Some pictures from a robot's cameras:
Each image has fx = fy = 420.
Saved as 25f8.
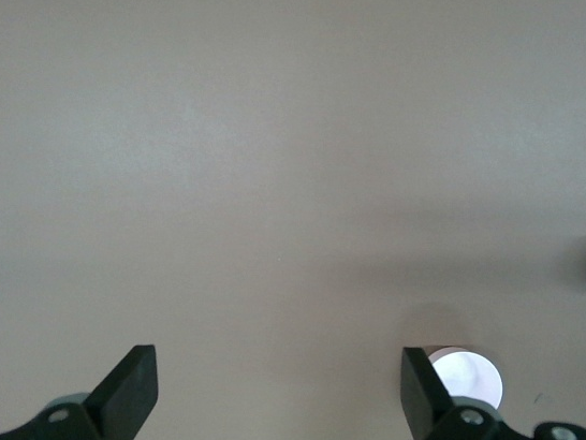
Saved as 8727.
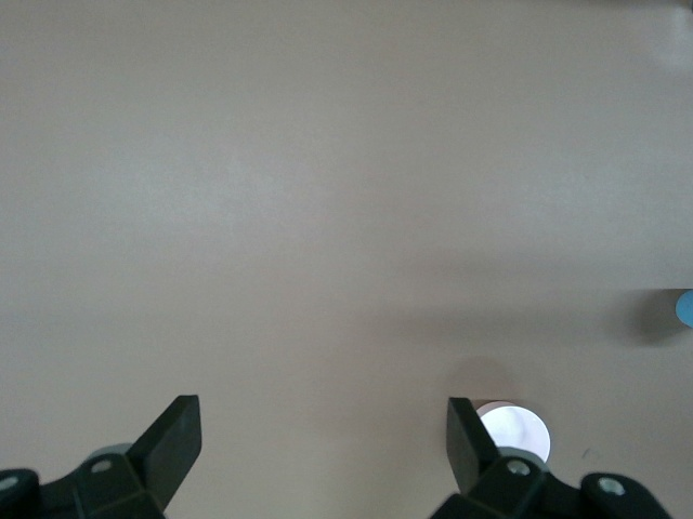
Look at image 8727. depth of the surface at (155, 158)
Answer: 60.2cm.
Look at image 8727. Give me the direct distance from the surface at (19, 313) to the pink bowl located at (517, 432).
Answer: 76.9cm.
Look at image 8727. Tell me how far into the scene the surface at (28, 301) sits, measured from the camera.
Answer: 62.4cm.
